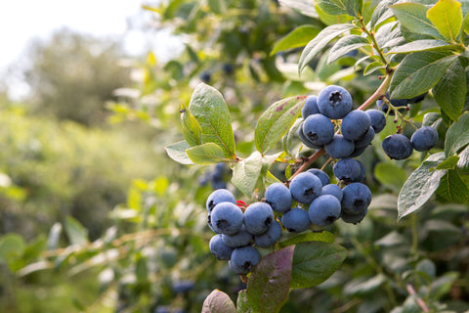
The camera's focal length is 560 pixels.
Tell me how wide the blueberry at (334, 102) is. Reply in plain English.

The breadth of the blueberry at (334, 102) is about 1.6cm.

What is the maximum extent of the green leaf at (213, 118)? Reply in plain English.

Along its longest axis, the green leaf at (213, 118) measures 3.7cm.

